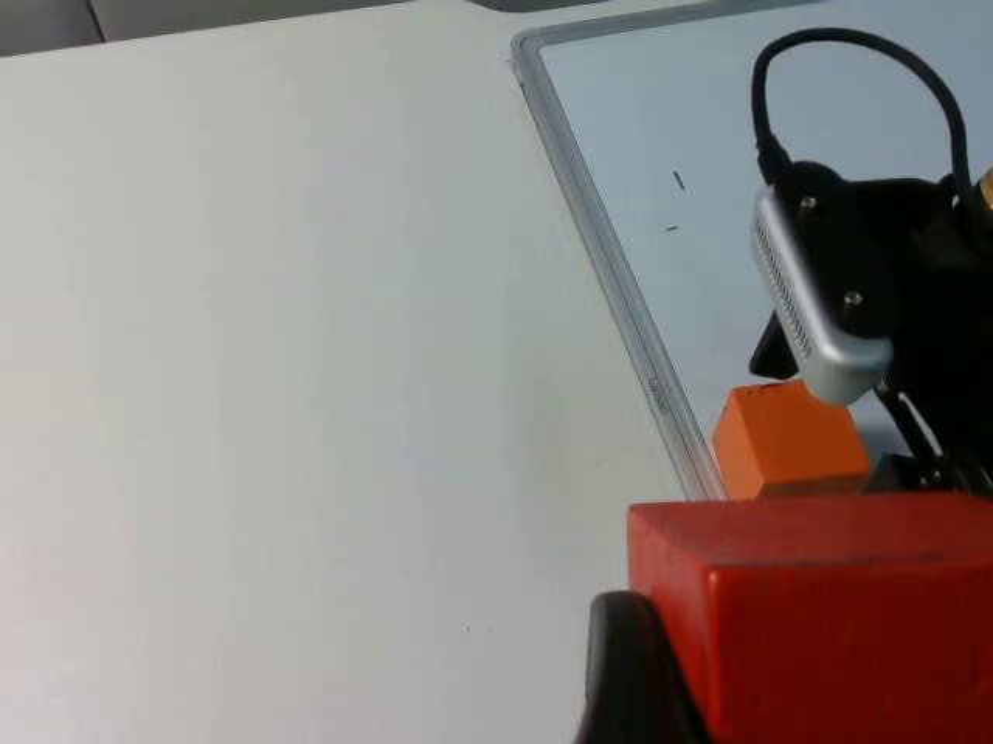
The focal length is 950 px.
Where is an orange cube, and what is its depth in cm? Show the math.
Pixel: (788, 440)
Endpoints: (712, 445), (857, 430)
Size in the image = √((857 - 712)² + (445 - 430)²) = 146 px
Physical size ≈ 6.9 cm
Depth = focal length · physical size / size in the image = 950 · 6.9 / 146 = 44.9 cm
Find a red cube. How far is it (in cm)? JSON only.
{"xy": [838, 622], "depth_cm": 9.3}
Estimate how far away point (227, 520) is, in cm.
45.4
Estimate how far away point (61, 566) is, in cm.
44.1
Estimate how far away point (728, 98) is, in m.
0.611
